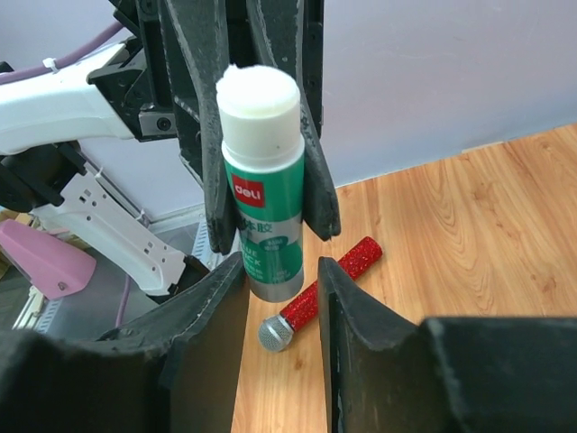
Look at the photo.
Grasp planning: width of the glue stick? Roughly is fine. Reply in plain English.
It's about 18 millimetres across.

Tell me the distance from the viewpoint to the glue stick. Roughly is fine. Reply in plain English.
It's roughly 85 millimetres from the lens.

